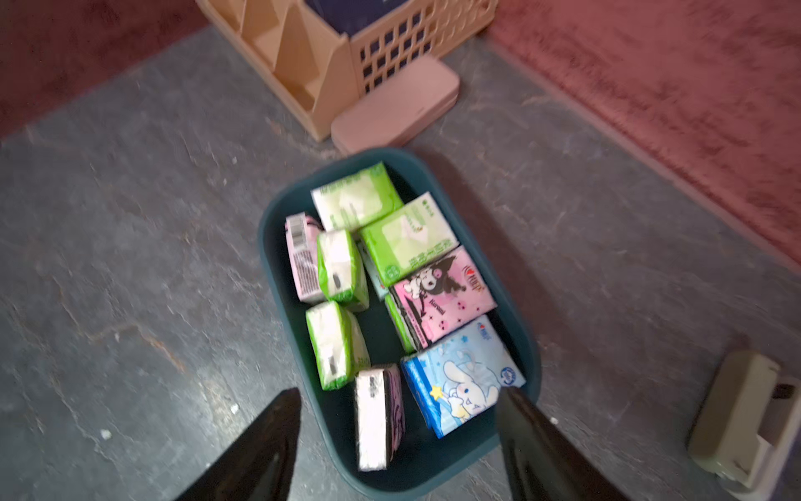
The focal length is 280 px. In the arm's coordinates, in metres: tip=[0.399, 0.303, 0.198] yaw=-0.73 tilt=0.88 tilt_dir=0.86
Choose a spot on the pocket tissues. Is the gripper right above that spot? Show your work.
Pocket tissues: pixel (409, 255)
Spot straight below the gripper: (402, 389)
Gap right in the image ≈ 0.007 m
Gap up in the image ≈ 0.096 m
Image right, in the arm's axes = (cos(yaw), sin(yaw)) = (cos(-0.73), sin(-0.73)) = (0.745, -0.667)
Image up, in the arm's axes = (-sin(yaw), cos(yaw)) = (0.667, 0.745)
Move = gap right * image right + gap up * image up = 0.007 * (0.745, -0.667) + 0.096 * (0.667, 0.745) = (0.069, 0.067) m
New position = tip + move = (0.399, 0.303) + (0.069, 0.067) = (0.468, 0.370) m
Distance to move = sqrt(0.069^2 + 0.067^2) = 0.096 m
Lined up (within 0.02 m)? 0.096 >= 0.02, so no
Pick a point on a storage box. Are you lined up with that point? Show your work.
Storage box: pixel (376, 155)
Spot straight below the gripper: (402, 389)
Gap right in the image ≈ -0.023 m
Gap up in the image ≈ 0.190 m
Image right, in the arm's axes = (cos(yaw), sin(yaw)) = (cos(-0.73), sin(-0.73)) = (0.745, -0.667)
Image up, in the arm's axes = (-sin(yaw), cos(yaw)) = (0.667, 0.745)
Move = gap right * image right + gap up * image up = -0.023 * (0.745, -0.667) + 0.190 * (0.667, 0.745) = (0.110, 0.157) m
New position = tip + move = (0.399, 0.303) + (0.110, 0.157) = (0.509, 0.460) m
Distance to move = sqrt(0.110^2 + 0.157^2) = 0.192 m
Lined up (within 0.02 m)? 0.192 >= 0.02, so no
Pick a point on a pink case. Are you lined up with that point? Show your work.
Pink case: pixel (397, 103)
Spot straight below the gripper: (402, 389)
Gap right in the image ≈ -0.005 m
Gap up in the image ≈ 0.285 m
Image right, in the arm's axes = (cos(yaw), sin(yaw)) = (cos(-0.73), sin(-0.73)) = (0.745, -0.667)
Image up, in the arm's axes = (-sin(yaw), cos(yaw)) = (0.667, 0.745)
Move = gap right * image right + gap up * image up = -0.005 * (0.745, -0.667) + 0.285 * (0.667, 0.745) = (0.186, 0.216) m
New position = tip + move = (0.399, 0.303) + (0.186, 0.216) = (0.585, 0.519) m
Distance to move = sqrt(0.186^2 + 0.216^2) = 0.285 m
Lined up (within 0.02 m)? 0.285 >= 0.02, so no
